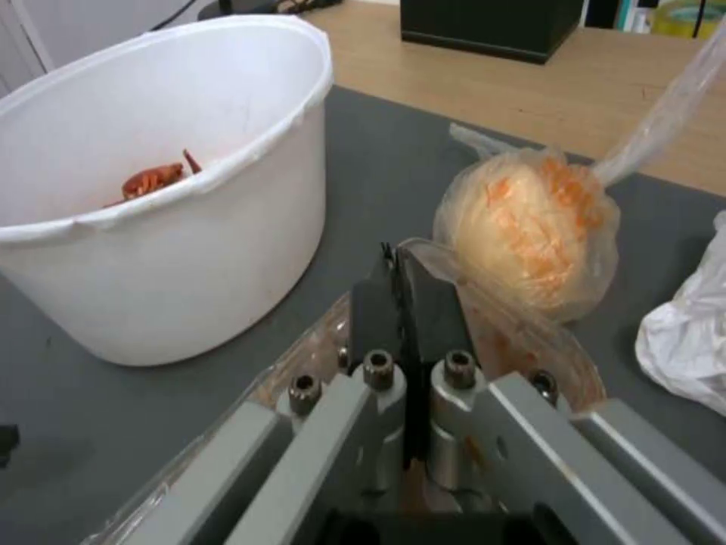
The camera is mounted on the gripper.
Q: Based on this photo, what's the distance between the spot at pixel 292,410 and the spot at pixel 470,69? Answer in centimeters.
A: 42.9 cm
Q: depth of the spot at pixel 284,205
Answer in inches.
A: 8.0 in
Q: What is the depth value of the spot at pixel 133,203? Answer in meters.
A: 0.146 m
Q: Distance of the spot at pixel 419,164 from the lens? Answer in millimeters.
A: 321 mm
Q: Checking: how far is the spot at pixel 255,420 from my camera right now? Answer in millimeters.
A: 76 mm
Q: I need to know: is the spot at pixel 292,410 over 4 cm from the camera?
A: Yes
